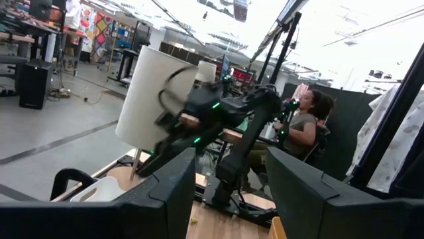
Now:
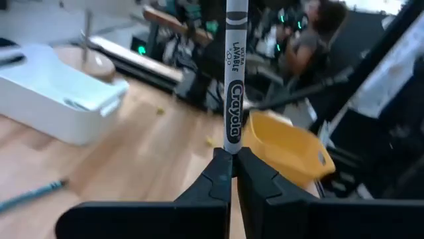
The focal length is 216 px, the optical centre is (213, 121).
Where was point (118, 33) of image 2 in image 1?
hidden
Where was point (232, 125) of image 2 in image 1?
moved
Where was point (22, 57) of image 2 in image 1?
[95, 189]
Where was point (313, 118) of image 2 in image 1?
hidden
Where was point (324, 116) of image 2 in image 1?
hidden
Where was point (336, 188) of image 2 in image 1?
out of view
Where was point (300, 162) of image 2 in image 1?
out of view
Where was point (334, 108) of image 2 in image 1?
hidden
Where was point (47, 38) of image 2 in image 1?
[71, 131]
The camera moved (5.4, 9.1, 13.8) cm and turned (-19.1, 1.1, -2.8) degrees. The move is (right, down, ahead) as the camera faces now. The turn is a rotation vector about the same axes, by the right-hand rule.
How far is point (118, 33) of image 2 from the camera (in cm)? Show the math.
Match in image 1: hidden, so can't triangulate
Depth ≈ 321.0 cm
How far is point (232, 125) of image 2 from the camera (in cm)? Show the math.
Match in image 1: it moved, so can't triangulate
Depth ≈ 10.0 cm
